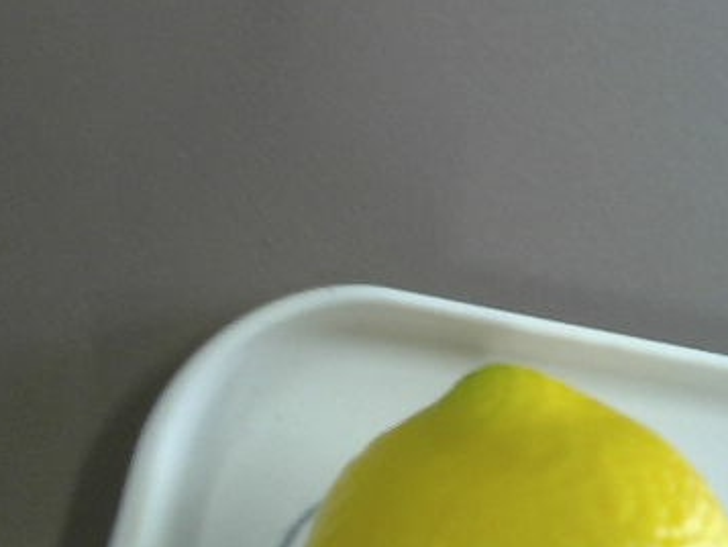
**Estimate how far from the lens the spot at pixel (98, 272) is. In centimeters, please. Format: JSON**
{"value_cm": 16.8}

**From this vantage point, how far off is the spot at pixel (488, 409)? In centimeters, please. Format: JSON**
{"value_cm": 13.2}

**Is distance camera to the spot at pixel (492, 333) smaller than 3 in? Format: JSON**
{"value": false}

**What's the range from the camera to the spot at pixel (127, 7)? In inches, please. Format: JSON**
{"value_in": 6.5}

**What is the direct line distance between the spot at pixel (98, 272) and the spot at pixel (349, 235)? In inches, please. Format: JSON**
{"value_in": 1.7}

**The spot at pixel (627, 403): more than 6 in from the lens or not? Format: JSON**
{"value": true}

